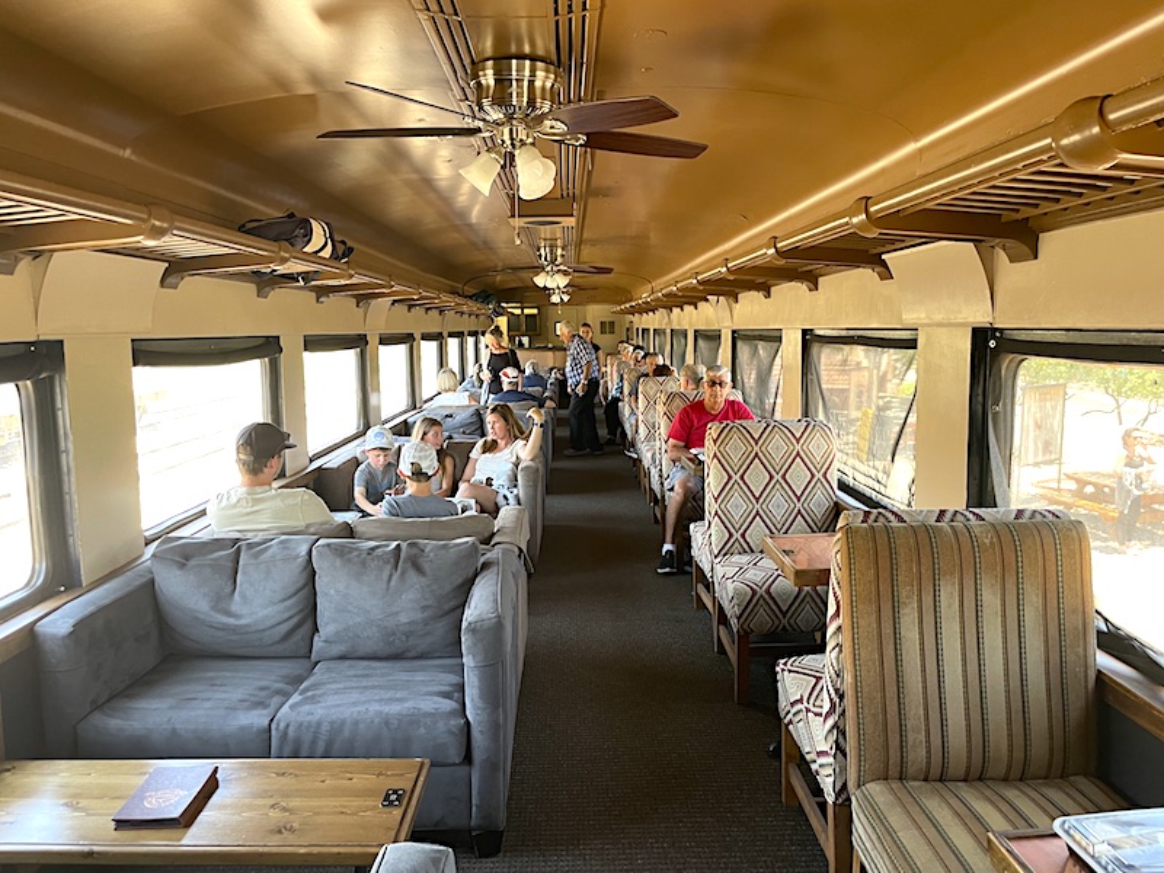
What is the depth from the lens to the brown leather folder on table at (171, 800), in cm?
227.7
